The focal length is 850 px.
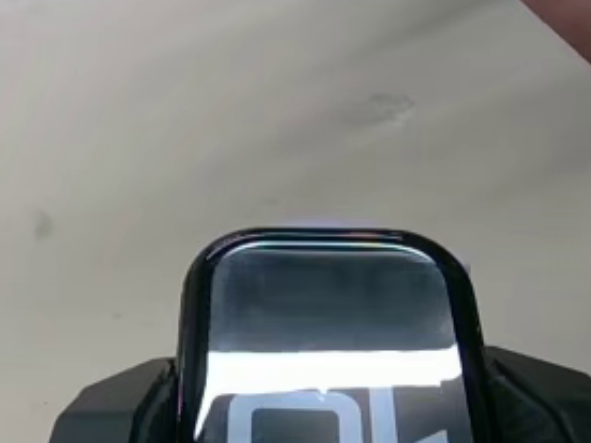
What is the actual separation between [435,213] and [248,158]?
0.321 ft

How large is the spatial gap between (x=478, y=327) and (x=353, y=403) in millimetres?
20

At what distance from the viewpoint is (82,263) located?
342 mm

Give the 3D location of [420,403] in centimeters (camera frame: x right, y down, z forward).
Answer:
(1.3, 2.0, 9.1)

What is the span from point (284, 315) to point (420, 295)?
17mm

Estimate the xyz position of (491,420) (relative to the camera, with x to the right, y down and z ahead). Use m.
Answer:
(0.021, 0.021, 0.089)

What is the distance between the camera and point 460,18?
0.394m

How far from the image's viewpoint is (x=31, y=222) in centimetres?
37.9

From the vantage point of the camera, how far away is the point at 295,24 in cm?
44.3

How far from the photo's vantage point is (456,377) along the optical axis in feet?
0.306

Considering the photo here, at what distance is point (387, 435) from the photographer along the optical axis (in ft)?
0.285

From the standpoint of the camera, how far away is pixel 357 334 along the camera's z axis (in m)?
0.098

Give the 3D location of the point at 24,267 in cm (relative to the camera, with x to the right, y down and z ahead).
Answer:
(-11.5, 2.0, 35.2)

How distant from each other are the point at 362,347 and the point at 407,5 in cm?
35.0

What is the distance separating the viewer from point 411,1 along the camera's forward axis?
423 millimetres

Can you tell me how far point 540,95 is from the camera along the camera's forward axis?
330mm

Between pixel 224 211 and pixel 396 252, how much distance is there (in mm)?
230
